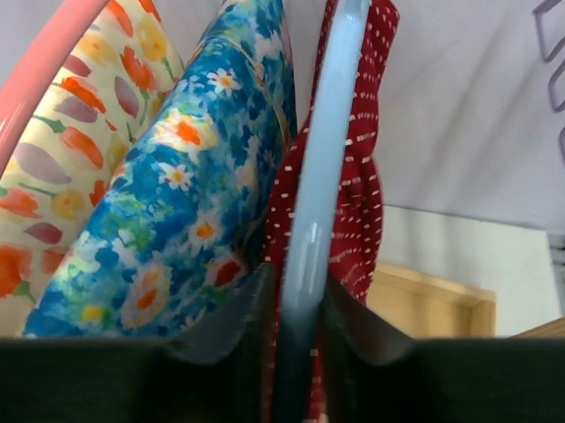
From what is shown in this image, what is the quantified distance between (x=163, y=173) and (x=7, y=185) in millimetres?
102

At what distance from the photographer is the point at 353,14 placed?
125mm

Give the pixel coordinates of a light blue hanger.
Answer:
[318, 151]

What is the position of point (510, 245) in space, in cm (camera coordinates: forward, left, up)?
(64.1, -39.1, -5.8)

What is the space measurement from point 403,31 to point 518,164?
10.93 inches

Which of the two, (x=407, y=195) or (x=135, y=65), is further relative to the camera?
(x=407, y=195)

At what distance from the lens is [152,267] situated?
20.0 cm

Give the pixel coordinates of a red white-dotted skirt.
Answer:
[361, 200]

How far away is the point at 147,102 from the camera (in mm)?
321

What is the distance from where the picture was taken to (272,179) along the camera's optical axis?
0.955 feet

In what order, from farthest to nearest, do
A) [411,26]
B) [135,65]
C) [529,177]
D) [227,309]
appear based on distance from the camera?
[529,177] > [411,26] > [135,65] > [227,309]

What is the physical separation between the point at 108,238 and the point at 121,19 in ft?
0.65

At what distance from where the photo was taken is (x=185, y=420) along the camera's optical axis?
0.161 ft

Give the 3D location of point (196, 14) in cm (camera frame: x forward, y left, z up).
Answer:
(41.0, 8.9, 20.5)

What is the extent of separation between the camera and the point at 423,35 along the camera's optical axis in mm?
388

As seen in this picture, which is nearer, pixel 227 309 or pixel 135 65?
pixel 227 309

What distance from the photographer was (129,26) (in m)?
0.30

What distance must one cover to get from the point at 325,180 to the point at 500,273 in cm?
62.3

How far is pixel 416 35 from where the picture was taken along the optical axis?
38.9cm
